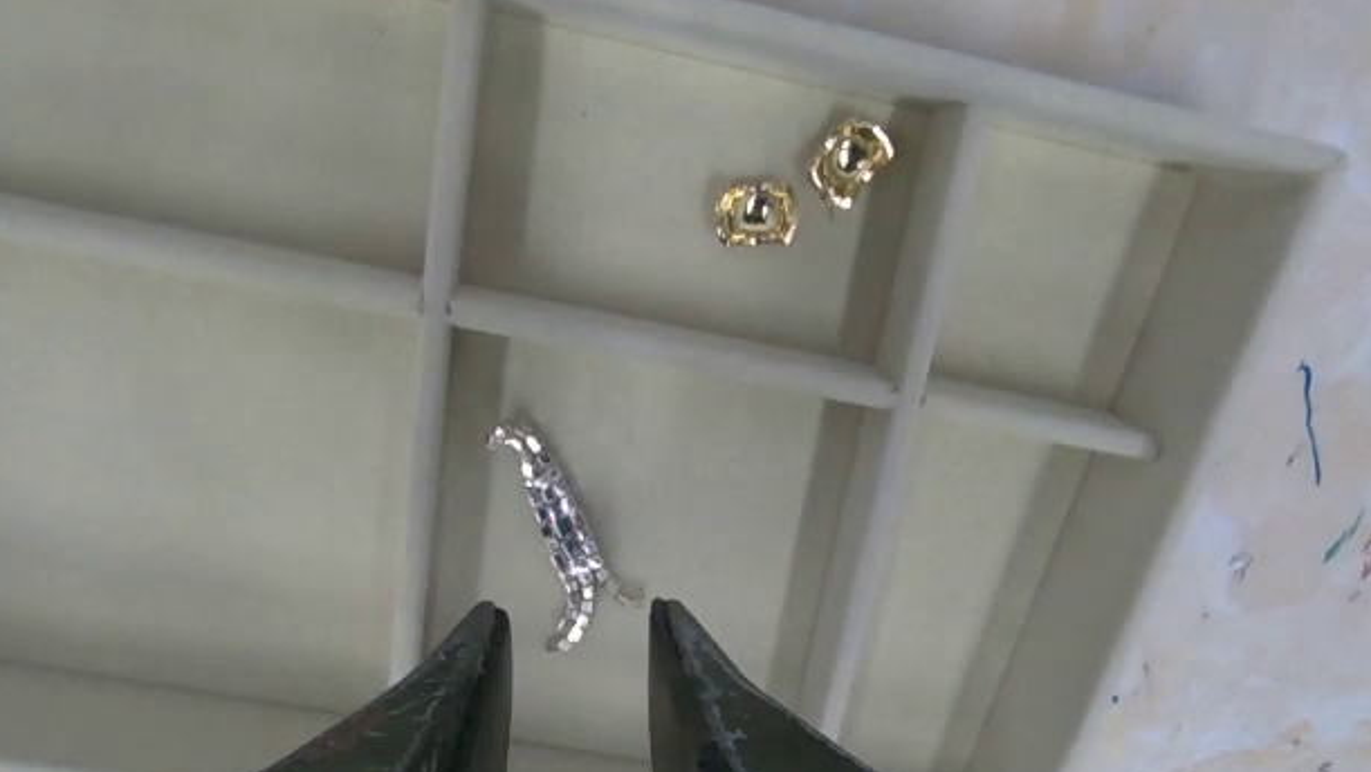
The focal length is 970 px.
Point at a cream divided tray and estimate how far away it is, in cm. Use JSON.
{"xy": [151, 223], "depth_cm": 15.2}
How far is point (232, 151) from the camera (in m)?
0.149
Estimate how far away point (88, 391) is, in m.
0.161
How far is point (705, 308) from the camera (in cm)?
15.9
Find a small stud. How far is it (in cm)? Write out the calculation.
Position in the image: (858, 149)
Edge pixels: (819, 193), (878, 126)
Size in the image = sqrt((878 - 819)^2 + (193 - 126)^2) = 89 px
Physical size ≈ 1.3 cm
Distance from the camera = focal length * physical size / size in the image = 970 * 1.3 / 89 = 14.2 cm
